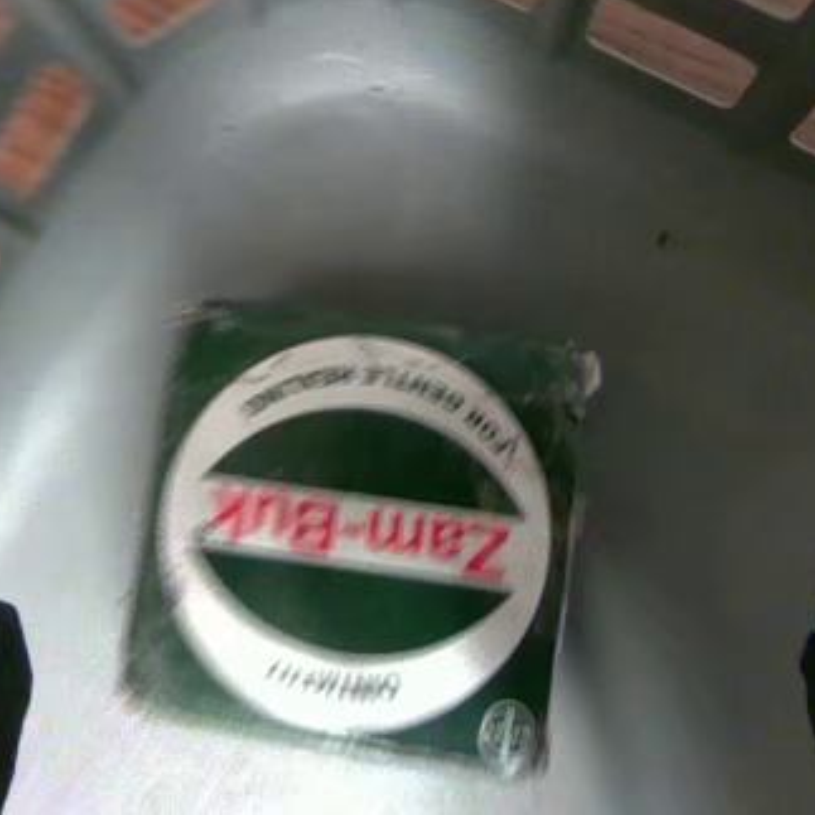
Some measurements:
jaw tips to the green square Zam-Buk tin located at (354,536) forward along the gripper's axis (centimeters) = 2
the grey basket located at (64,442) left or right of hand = left
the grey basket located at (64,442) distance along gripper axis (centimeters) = 5
